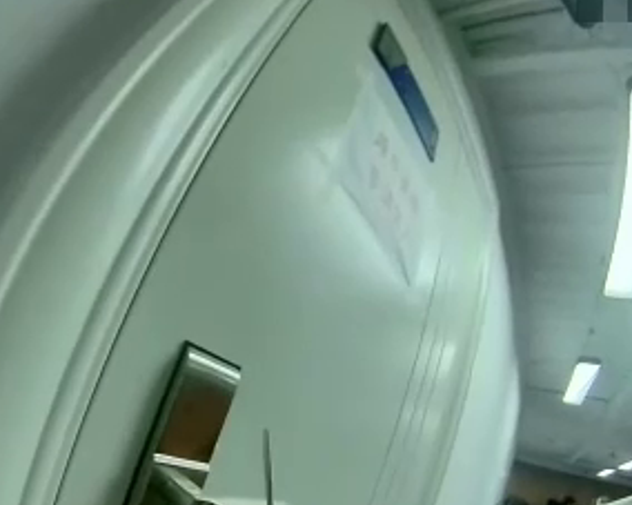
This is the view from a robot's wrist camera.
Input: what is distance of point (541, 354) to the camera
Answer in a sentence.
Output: The camera is separated from point (541, 354) by 2717 millimetres.
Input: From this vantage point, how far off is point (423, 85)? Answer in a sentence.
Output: In camera coordinates, point (423, 85) has a depth of 796 millimetres.
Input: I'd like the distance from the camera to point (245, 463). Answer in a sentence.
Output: The camera is separated from point (245, 463) by 309 millimetres.
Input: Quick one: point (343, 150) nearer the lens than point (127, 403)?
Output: No.
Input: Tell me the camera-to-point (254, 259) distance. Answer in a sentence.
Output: Looking through the camera, point (254, 259) is about 347 millimetres away.
